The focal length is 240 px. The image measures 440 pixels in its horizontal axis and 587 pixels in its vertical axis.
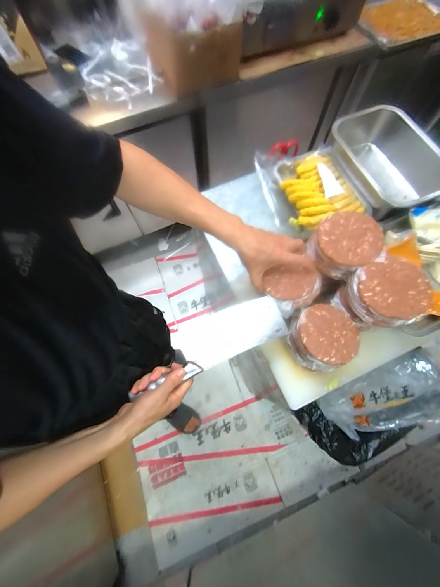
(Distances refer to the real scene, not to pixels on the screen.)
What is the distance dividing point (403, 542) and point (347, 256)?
981 millimetres

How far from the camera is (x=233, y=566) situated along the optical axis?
0.872 m

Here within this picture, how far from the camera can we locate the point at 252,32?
2.805 ft

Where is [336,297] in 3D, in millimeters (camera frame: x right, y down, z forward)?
(222, 9, 457)

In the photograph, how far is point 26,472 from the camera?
0.305 m

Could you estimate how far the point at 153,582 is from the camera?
87.8cm

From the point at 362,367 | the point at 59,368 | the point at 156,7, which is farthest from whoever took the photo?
the point at 156,7

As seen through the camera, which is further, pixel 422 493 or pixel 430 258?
pixel 422 493

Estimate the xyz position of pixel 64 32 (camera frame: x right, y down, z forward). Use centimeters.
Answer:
(-57.2, -96.1, 88.5)

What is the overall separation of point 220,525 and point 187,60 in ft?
6.005

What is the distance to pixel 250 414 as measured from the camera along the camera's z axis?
3.897ft

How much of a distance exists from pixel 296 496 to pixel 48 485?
1.098 meters

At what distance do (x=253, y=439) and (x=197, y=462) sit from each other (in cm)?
28.5

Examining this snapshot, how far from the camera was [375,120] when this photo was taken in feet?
2.255

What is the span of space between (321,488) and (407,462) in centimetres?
37.9

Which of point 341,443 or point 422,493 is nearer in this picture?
point 341,443

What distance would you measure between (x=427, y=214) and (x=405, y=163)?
9.58 inches

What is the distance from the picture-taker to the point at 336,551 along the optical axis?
2.674ft

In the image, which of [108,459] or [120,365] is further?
[108,459]

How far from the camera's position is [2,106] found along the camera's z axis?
0.199 metres

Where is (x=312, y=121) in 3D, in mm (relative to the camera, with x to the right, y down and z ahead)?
(511, -949, 1326)

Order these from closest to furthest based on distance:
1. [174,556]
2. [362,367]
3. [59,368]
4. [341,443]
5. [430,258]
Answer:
[59,368]
[362,367]
[430,258]
[341,443]
[174,556]

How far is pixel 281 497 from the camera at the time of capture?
1023mm
